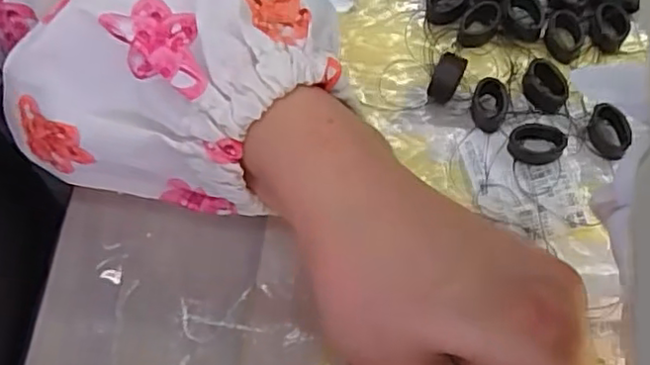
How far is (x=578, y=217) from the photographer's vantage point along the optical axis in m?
0.240

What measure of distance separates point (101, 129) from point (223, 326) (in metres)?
0.079

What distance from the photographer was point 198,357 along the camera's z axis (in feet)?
0.738

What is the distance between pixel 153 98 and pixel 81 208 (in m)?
0.083

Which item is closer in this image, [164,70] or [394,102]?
[164,70]

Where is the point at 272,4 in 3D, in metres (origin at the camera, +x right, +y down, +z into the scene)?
(-0.017, -0.060, 0.217)

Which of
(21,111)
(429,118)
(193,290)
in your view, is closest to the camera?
(21,111)

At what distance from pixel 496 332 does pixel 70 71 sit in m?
0.149

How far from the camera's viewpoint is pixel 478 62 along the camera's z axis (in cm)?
26.4

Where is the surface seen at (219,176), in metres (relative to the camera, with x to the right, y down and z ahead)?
(-0.033, -0.002, 0.203)

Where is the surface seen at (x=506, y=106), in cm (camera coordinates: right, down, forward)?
(7.2, -3.0, 25.0)

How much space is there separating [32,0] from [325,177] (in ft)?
0.394

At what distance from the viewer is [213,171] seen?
0.665 feet

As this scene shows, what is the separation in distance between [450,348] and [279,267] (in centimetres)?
8.7

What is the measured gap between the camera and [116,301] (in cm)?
23.4

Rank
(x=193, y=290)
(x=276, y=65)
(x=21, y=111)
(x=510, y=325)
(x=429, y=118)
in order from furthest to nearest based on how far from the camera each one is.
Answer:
(x=429, y=118)
(x=193, y=290)
(x=21, y=111)
(x=276, y=65)
(x=510, y=325)

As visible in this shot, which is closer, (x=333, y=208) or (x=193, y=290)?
(x=333, y=208)

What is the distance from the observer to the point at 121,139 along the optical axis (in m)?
0.207

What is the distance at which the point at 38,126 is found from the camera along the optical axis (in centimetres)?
21.3

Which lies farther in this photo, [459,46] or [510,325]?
[459,46]

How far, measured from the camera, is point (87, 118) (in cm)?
20.7

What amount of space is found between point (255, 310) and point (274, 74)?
0.087m

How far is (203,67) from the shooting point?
195mm
